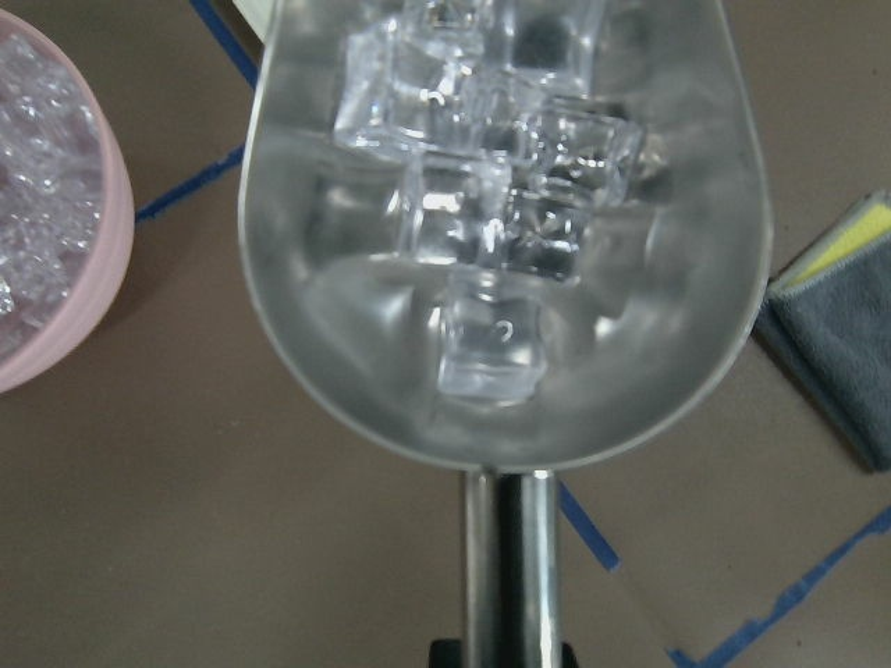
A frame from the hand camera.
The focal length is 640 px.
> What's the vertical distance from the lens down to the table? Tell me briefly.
The camera is at 36.8 cm.
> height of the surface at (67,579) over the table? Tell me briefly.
Its height is 0.0 cm.
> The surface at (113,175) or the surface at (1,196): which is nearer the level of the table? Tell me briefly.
The surface at (1,196) is lower.
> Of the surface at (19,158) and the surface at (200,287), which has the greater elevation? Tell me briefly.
It's the surface at (19,158).
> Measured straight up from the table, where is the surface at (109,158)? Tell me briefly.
Its height is 9.6 cm.
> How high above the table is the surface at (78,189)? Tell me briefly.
It's 7.7 cm up.
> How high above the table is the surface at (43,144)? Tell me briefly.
It's 8.1 cm up.
